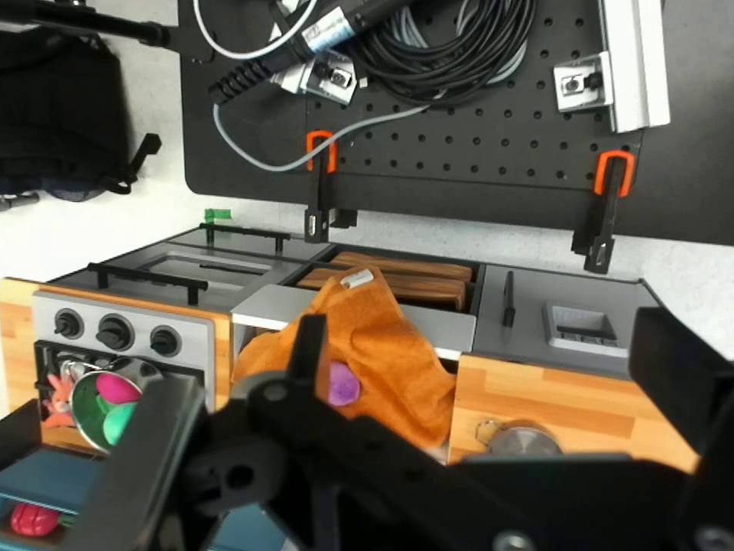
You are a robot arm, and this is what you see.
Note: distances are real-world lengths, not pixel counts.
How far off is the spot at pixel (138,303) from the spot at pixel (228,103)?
about 15.4 inches
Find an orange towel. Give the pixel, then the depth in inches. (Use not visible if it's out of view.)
(381,337), 29.7 inches
